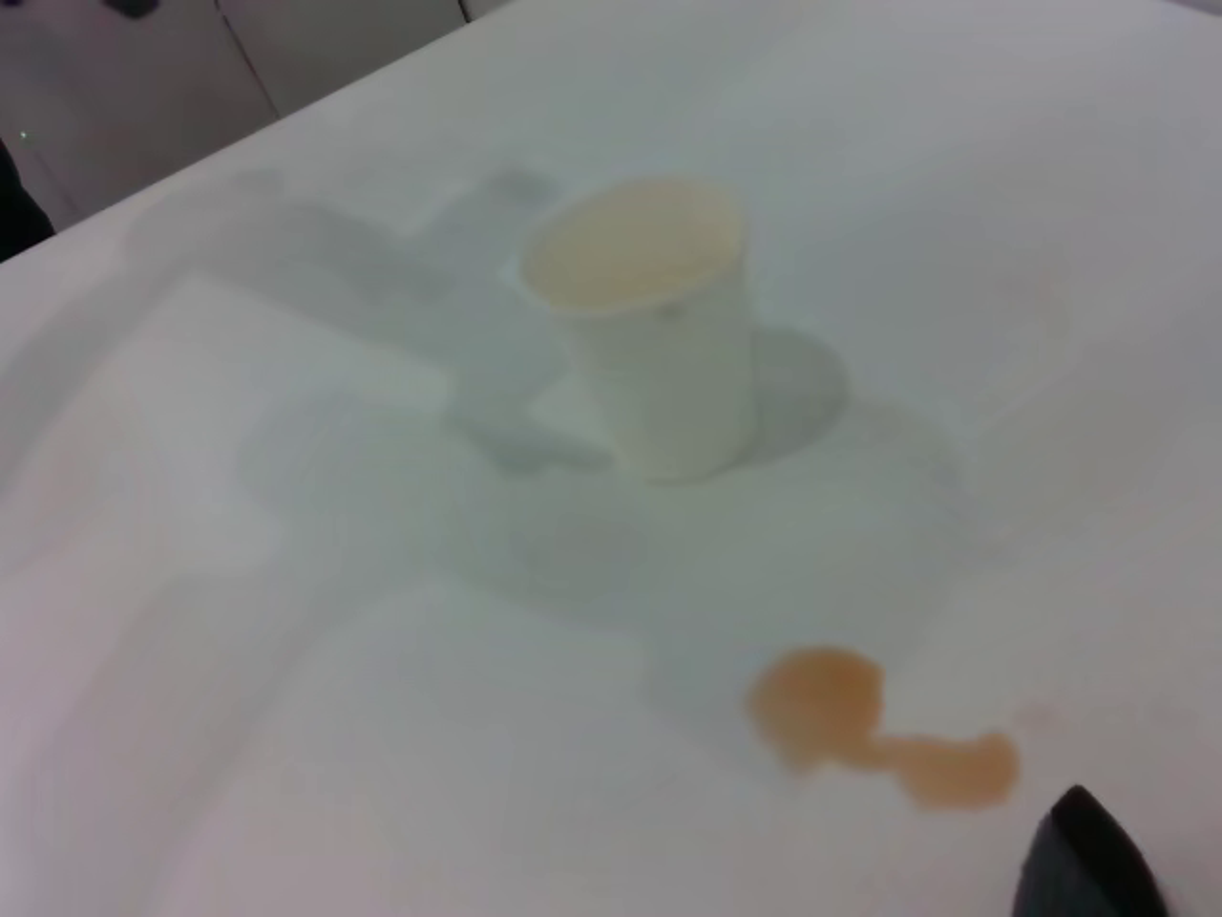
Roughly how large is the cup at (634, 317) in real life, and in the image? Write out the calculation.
Actual size ≈ 10.2 cm
Edge pixels: (627, 181), (644, 477)
Apparent size = √((644 - 627)² + (477 - 181)²) = 296 px
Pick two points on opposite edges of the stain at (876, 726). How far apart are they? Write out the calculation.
Actual size ≈ 7.5 cm
Edge pixels: (751, 692), (1018, 766)
Apparent size = √((1018 - 751)² + (766 - 692)²) = 277 px
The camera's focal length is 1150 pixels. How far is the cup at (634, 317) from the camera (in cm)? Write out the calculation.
Distance = focal length · actual size / apparent size = 1150 · 10.2 / 296 = 39.6 cm
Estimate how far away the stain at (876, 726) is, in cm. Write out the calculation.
Distance = focal length · actual size / apparent size = 1150 · 7.5 / 277 = 31.1 cm
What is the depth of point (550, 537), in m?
0.401
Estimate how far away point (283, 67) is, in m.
1.610
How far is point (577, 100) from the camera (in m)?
0.617
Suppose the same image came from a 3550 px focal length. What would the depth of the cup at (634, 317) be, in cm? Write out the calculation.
Distance = focal length · actual size / apparent size = 3550 · 10.2 / 296 = 122.3 cm
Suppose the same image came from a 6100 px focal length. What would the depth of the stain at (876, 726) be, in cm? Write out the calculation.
Distance = focal length · actual size / apparent size = 6100 · 7.5 / 277 = 165.2 cm
